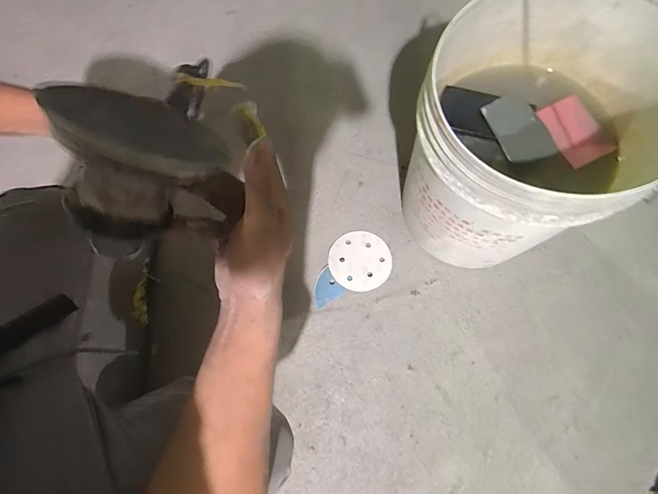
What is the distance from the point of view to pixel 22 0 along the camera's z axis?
0.93 m

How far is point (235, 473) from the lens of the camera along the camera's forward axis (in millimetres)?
270

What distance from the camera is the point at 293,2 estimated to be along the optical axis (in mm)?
872

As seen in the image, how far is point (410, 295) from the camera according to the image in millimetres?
675

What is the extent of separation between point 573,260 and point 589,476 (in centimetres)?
35.9

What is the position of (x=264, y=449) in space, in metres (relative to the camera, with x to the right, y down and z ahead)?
(-0.052, 0.164, 0.291)

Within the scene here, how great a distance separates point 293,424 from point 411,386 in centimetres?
21.6

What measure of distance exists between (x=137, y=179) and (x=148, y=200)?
0.073 ft

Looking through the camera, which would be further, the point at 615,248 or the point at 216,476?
the point at 615,248

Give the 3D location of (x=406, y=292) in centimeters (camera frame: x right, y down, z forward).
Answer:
(14.5, 8.6, 67.7)

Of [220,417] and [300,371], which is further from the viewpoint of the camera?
[300,371]

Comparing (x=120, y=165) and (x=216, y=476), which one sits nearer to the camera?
(x=120, y=165)

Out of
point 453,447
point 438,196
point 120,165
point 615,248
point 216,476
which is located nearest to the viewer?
point 120,165

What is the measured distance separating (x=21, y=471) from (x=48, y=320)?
157 mm

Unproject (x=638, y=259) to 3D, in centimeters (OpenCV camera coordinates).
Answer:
(57.3, 2.3, 66.7)

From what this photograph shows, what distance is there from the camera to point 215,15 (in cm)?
88.1

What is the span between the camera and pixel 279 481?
0.37 m

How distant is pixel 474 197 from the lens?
1.340 feet

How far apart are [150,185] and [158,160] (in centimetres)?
2.6

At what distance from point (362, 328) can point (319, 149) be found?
1.250 feet

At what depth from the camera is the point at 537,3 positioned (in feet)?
1.52

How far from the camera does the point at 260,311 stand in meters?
0.27

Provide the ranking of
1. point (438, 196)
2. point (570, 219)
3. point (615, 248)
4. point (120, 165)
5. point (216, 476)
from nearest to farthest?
1. point (120, 165)
2. point (216, 476)
3. point (570, 219)
4. point (438, 196)
5. point (615, 248)
